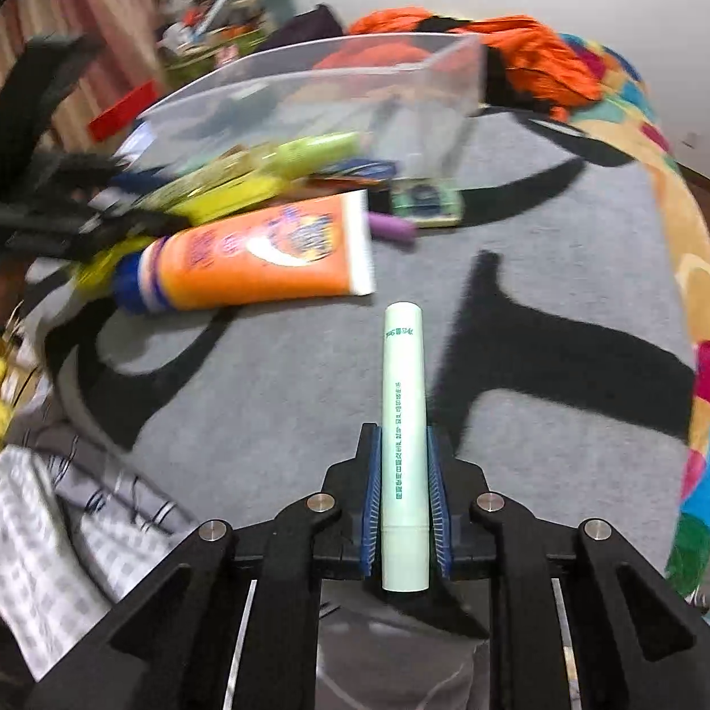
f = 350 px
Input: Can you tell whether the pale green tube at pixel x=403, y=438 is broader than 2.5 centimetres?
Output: no
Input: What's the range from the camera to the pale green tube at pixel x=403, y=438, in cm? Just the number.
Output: 11
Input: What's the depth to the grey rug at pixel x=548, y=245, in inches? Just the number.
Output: 7
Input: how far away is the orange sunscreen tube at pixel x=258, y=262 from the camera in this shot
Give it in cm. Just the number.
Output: 14
